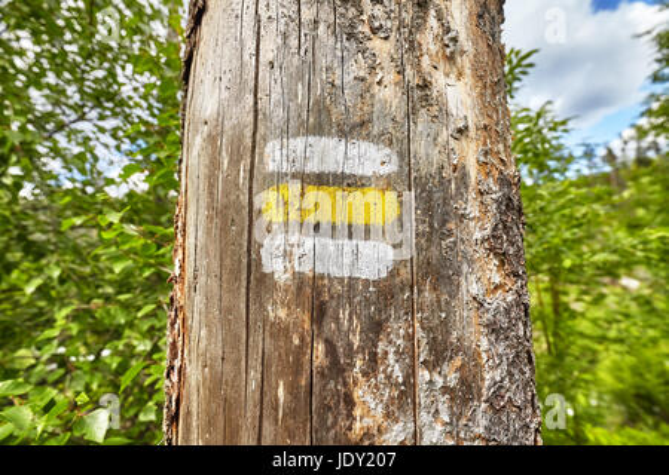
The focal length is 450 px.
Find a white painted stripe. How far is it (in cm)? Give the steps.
Pixel: (329, 156)
Edges: (265, 153), (397, 161)
Size in the image = sqrt((397 - 265)^2 + (161 - 153)^2) = 132 px
Actual size: about 10.0 cm
Depth = focal length * actual size / size in the image = 450 * 10.0 / 132 = 34.1 cm
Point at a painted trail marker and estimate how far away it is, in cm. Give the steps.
Pixel: (333, 211)
Edges: (265, 164), (411, 254)
Size in the image = sqrt((411 - 265)^2 + (254 - 164)^2) = 172 px
Actual size: about 12.8 cm
Depth = focal length * actual size / size in the image = 450 * 12.8 / 172 = 33.5 cm
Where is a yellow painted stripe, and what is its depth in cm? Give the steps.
Pixel: (330, 205)
Edges: (263, 202), (399, 207)
Size in the image = sqrt((399 - 263)^2 + (207 - 202)^2) = 136 px
Actual size: about 10.1 cm
Depth = focal length * actual size / size in the image = 450 * 10.1 / 136 = 33.4 cm
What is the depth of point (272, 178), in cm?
33.8
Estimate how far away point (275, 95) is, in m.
0.34
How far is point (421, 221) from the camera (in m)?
0.33
